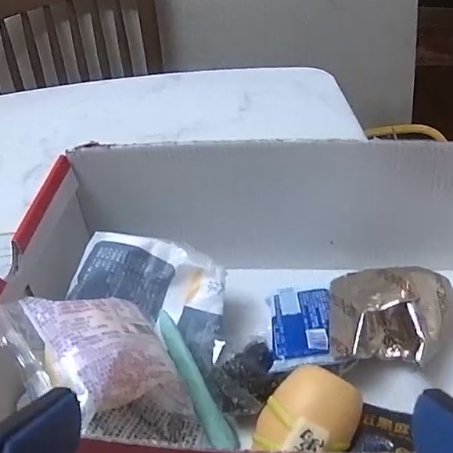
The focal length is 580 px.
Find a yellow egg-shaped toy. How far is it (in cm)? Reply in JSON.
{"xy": [312, 411], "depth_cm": 27.7}
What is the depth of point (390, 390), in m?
0.349
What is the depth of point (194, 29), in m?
1.290
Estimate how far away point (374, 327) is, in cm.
33.1
